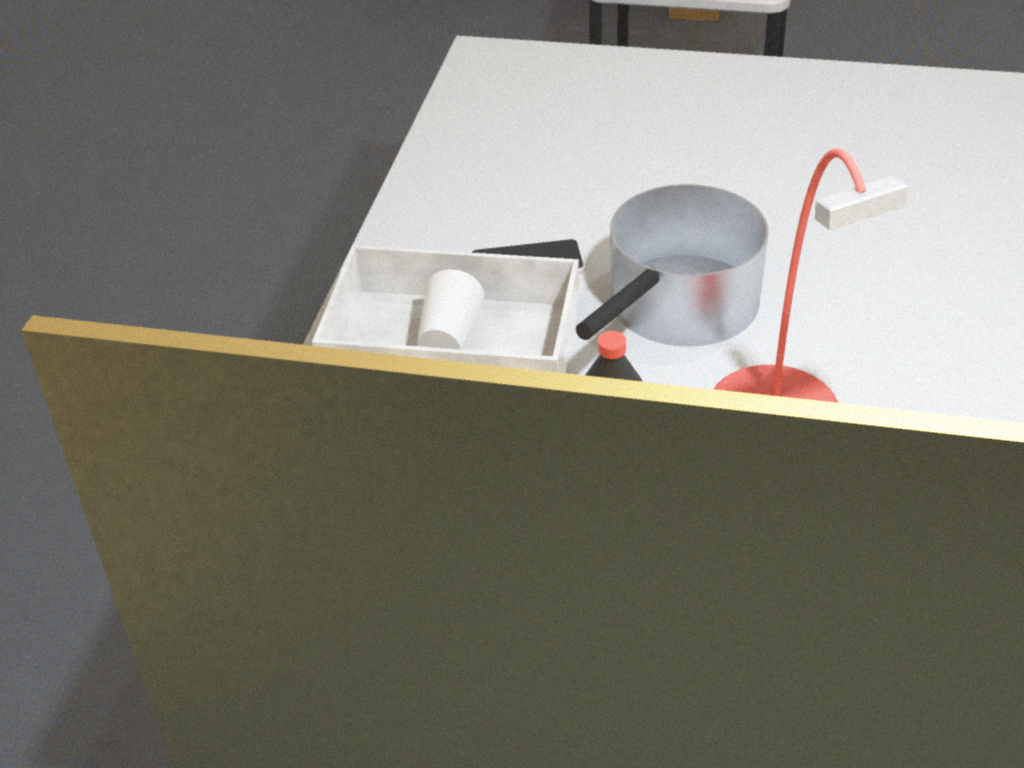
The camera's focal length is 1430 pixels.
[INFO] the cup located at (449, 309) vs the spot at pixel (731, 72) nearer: cup located at (449, 309)
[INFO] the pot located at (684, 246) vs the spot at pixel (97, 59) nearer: pot located at (684, 246)
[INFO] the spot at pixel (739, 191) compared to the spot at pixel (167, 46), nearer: spot at pixel (739, 191)
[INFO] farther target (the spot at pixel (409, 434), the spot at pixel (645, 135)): spot at pixel (645, 135)
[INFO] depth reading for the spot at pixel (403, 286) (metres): 1.91
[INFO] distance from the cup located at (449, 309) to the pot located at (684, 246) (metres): 0.37
